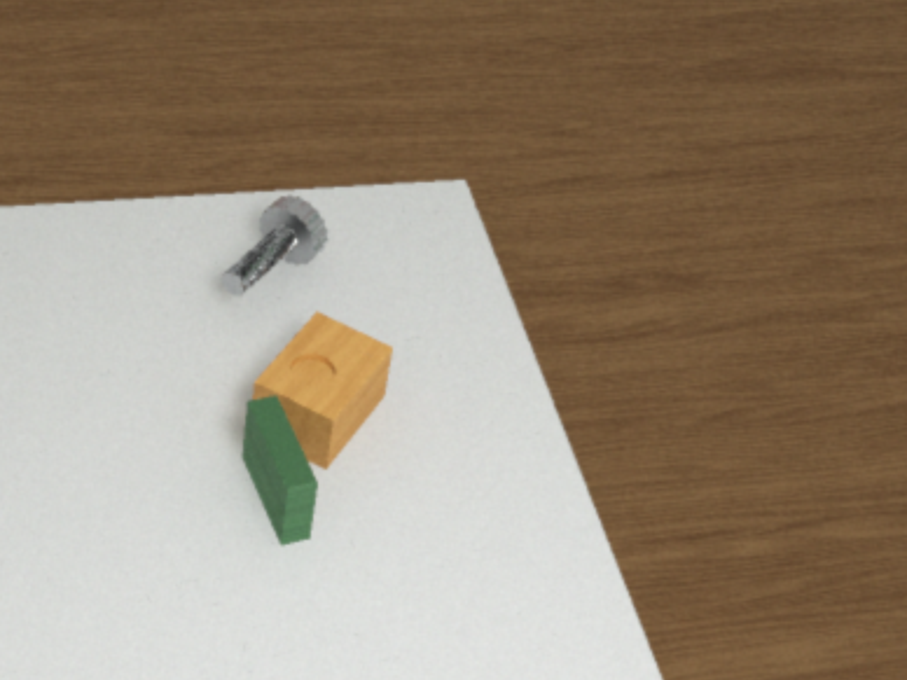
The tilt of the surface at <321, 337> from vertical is 90 degrees.
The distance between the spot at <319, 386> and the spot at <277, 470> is 7.8 centimetres.
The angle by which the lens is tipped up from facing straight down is 46 degrees.
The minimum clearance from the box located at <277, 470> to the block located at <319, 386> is 0.7 centimetres.
